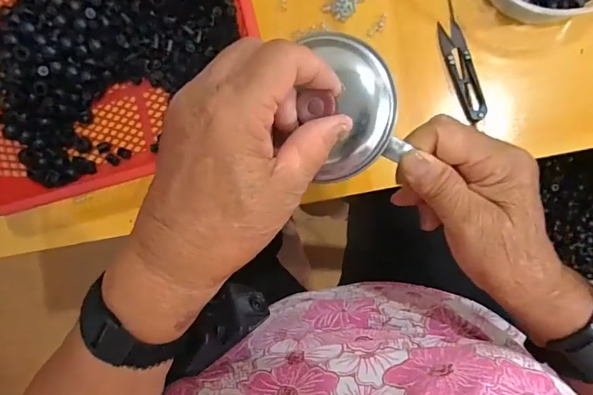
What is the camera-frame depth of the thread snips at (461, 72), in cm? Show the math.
Edge pixels: (438, 22), (475, 126)
True size across the view ≈ 10.5 cm
Apparent size = √((475 - 438)² + (126 - 22)²) = 110 px
Focal length ≈ 430 px
Depth = focal length · true size / apparent size = 430 · 10.5 / 110 = 41.0 cm
